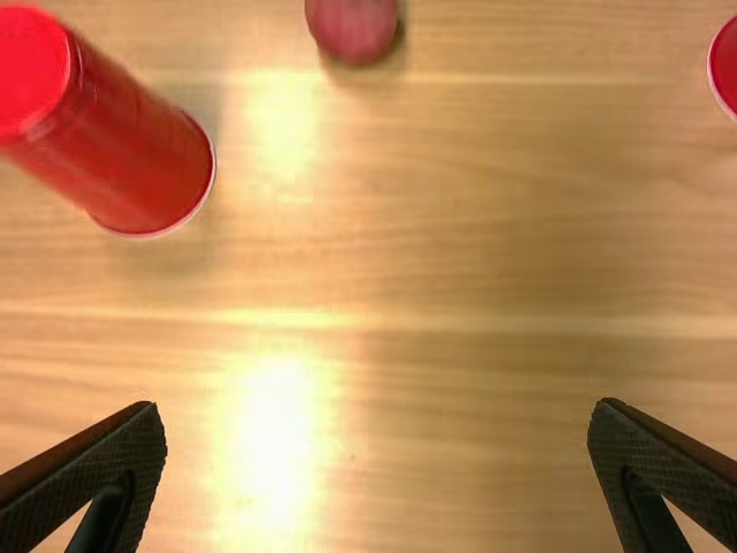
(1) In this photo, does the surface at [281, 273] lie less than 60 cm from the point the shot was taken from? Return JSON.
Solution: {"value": true}
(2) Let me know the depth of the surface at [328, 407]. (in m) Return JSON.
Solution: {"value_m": 0.275}
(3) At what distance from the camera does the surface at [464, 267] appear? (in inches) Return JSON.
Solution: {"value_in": 11.2}
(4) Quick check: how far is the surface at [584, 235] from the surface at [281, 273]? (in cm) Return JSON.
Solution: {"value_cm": 19.4}
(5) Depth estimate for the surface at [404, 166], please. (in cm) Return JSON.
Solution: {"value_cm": 29.4}
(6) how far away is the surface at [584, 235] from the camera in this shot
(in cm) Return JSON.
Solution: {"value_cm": 28.4}
